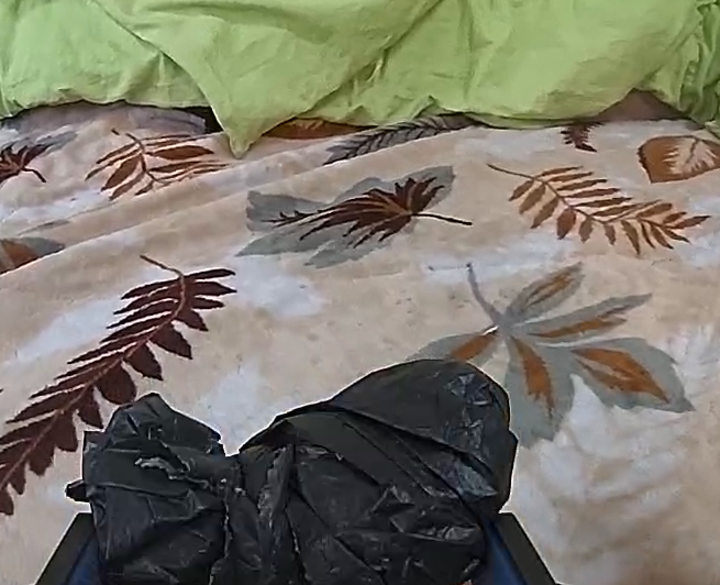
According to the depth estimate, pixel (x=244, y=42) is 22 inches from the camera.
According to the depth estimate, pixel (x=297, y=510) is 4 inches from the camera.
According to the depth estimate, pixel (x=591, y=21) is 25 inches from the camera.
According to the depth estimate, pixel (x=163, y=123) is 24 inches from the camera.
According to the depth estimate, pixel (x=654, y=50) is 26 inches from the camera.
